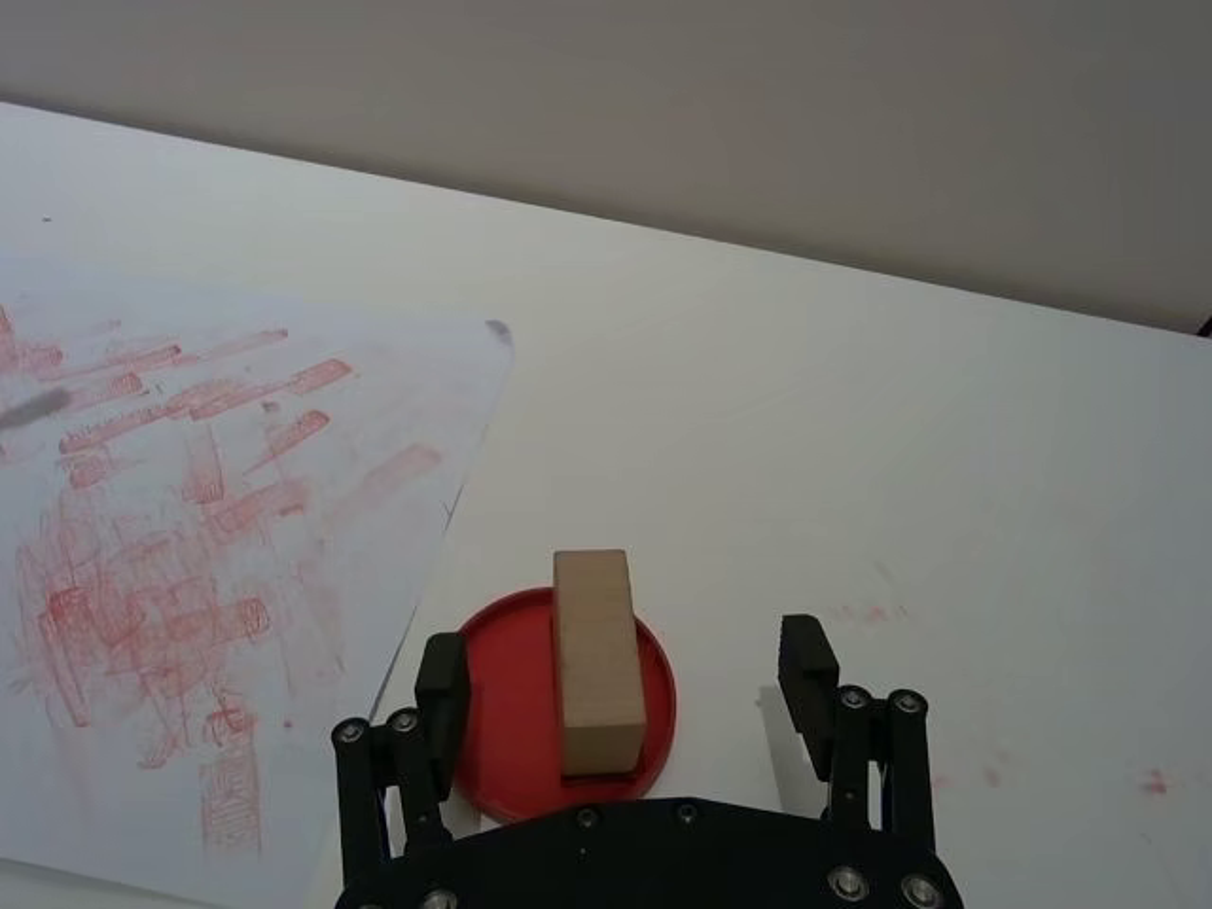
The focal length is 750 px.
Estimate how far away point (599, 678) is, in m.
0.163
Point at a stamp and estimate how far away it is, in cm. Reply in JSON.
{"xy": [601, 654], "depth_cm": 16.8}
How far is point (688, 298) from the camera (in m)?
0.316
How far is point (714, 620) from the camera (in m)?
0.222
